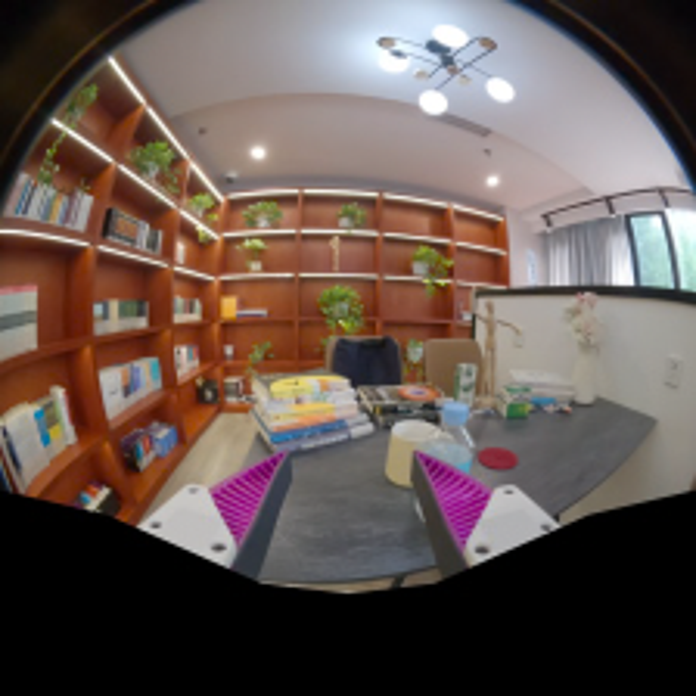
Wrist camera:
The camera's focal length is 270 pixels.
larger camera distance the spot at pixel (334, 262) or the spot at pixel (542, 361): spot at pixel (334, 262)
larger camera distance the spot at pixel (557, 365) or the spot at pixel (330, 212): spot at pixel (330, 212)
the spot at pixel (330, 212) to the spot at pixel (557, 365) dist (feet): 8
dist the spot at pixel (405, 206) to the spot at pixel (542, 361) (feet): 8
camera depth of the spot at pixel (290, 184) (feet): 8
